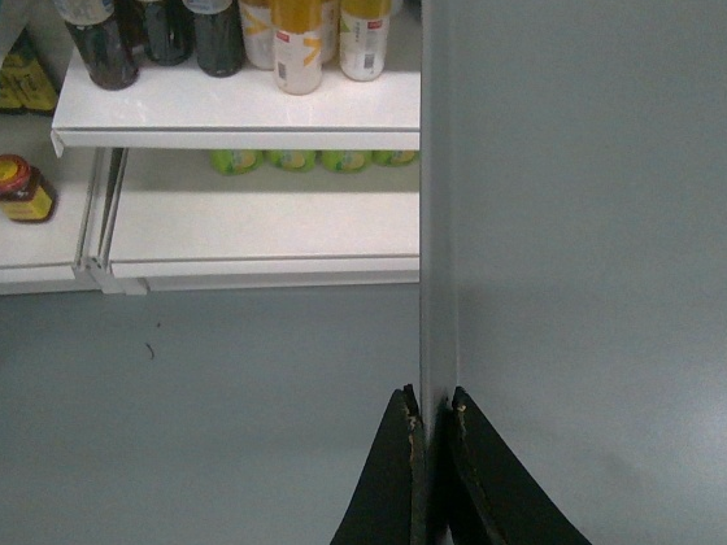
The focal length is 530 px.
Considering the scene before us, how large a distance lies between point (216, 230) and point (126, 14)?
33.8cm

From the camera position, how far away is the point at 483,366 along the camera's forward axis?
11.0 centimetres

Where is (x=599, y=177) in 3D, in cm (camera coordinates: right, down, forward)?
(5.4, -2.2, 12.1)

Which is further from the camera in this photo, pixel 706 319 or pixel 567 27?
pixel 567 27

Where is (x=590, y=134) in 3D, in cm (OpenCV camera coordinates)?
(5.4, -3.3, 12.5)

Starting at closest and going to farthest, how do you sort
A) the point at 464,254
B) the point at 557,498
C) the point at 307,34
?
the point at 557,498
the point at 464,254
the point at 307,34

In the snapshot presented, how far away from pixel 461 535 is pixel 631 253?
7.1cm

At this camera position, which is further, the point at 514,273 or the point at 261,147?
the point at 261,147

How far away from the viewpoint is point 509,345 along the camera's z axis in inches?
4.30

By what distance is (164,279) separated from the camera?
962mm

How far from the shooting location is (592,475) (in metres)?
0.097

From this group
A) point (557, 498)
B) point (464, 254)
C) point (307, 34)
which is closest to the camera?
point (557, 498)

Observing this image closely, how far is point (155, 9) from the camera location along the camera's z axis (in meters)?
0.663

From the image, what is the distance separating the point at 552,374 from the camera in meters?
0.106

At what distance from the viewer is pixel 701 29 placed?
131mm

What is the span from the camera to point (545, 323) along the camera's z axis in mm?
109

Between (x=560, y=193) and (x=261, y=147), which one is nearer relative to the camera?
(x=560, y=193)

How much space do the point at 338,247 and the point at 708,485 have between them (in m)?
0.808

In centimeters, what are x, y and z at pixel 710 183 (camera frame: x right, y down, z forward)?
(8.0, -2.1, 12.0)

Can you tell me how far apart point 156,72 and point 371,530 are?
78.0cm

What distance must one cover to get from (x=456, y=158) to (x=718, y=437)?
81 millimetres

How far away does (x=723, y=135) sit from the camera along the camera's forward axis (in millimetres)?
123
